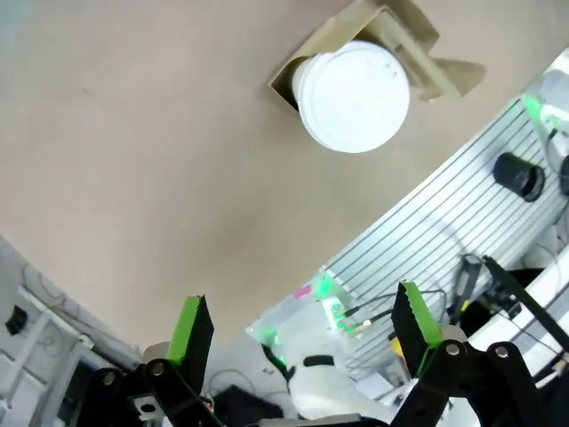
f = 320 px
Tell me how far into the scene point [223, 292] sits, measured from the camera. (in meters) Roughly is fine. 0.50
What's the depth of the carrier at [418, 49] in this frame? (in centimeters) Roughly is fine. 18
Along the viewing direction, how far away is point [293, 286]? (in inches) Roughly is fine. 20
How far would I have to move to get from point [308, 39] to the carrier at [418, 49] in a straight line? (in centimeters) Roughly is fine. 21
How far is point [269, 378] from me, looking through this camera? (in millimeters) 1842
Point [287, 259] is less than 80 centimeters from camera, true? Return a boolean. true
